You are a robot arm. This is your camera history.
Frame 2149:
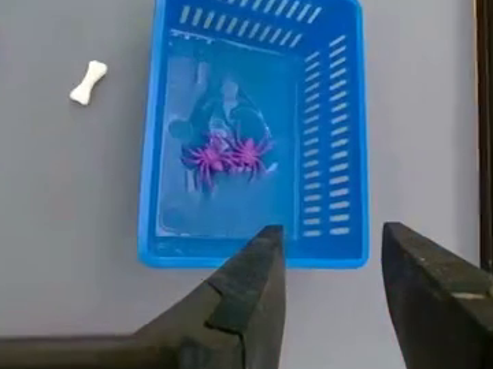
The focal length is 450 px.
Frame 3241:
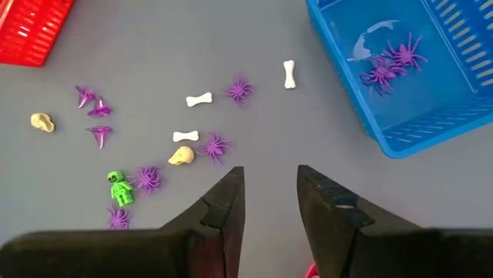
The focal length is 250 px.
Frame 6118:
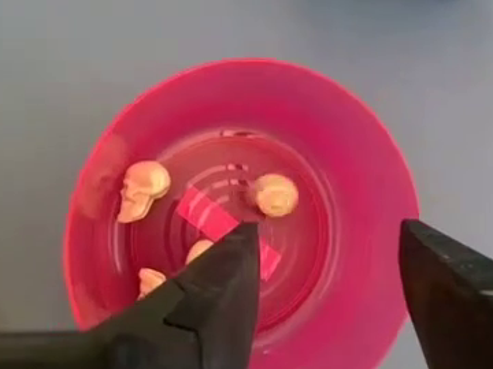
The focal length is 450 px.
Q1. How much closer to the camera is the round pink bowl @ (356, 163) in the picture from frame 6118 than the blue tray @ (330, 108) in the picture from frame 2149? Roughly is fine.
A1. 86 mm.

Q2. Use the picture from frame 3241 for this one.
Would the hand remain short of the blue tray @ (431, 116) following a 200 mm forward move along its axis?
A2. Nope.

